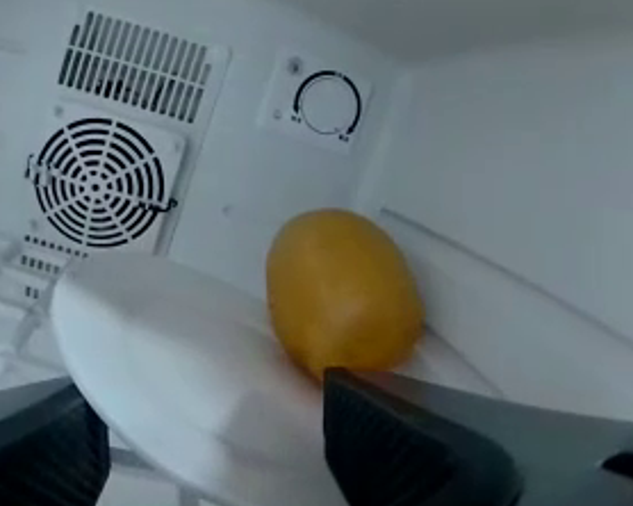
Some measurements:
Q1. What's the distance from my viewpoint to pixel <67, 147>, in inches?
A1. 5.8

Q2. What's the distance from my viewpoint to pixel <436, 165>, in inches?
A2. 7.0

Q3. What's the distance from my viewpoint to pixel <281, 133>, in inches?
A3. 7.6

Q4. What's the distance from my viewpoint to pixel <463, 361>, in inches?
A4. 5.6

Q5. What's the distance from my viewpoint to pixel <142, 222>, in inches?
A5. 7.0

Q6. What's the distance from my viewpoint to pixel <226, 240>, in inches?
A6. 8.0

